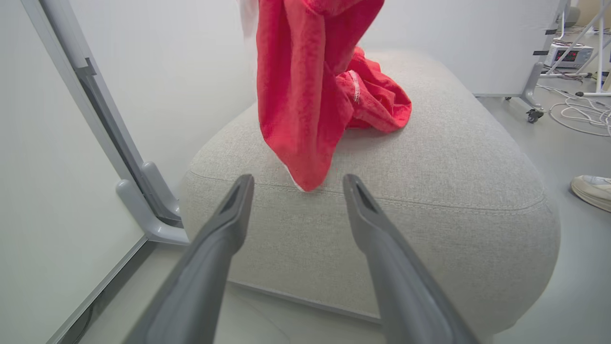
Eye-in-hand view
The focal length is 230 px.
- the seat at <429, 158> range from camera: 298 mm.
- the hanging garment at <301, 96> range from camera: 210 mm.
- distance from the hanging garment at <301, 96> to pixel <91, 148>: 517 mm.
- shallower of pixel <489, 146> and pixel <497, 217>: Pixel <497, 217>.
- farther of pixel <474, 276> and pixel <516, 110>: Pixel <516, 110>.
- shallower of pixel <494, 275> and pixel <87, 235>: Pixel <494, 275>.
